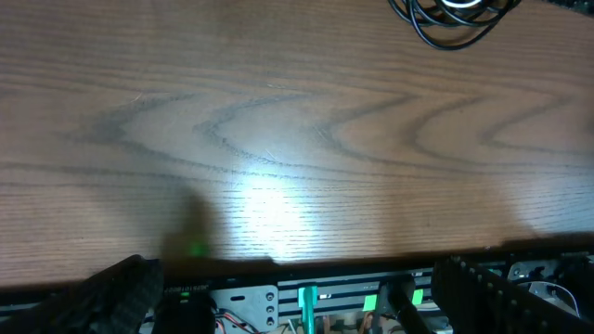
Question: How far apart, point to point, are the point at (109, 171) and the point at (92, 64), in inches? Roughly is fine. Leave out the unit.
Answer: 4

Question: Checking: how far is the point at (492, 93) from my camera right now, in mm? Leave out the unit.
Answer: 322

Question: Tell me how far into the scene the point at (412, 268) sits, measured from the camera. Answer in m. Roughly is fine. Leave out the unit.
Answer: 0.38

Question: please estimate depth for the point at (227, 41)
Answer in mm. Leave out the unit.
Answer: 264

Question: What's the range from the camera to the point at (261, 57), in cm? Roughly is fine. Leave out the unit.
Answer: 27

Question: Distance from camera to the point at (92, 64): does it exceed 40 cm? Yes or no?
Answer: no

